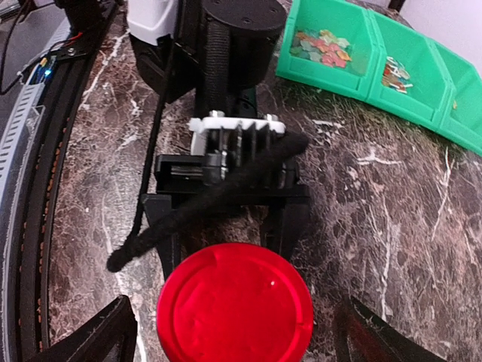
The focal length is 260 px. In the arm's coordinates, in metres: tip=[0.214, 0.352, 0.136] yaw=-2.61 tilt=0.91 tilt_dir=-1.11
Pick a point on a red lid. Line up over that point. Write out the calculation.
Red lid: pixel (235, 303)
Going straight down, the gripper lands at: (234, 312)
Offset right in the picture ~ 0.000 m
Offset up in the picture ~ 0.004 m
Picture right, in the arm's axes = (cos(yaw), sin(yaw)) = (cos(-2.61), sin(-2.61)) = (-0.862, -0.507)
Picture up, in the arm's axes = (-sin(yaw), cos(yaw)) = (0.507, -0.862)
Move = offset right * picture right + offset up * picture up = 0.000 * (-0.862, -0.507) + 0.004 * (0.507, -0.862) = (0.002, -0.003) m
Goal = tip + move = (0.214, 0.352) + (0.002, -0.003) = (0.216, 0.349) m
Distance to move = sqrt(0.002**2 + (-0.003)**2) = 0.004 m
Lined up already (within 0.02 m)? 0.004 < 0.02, so yes
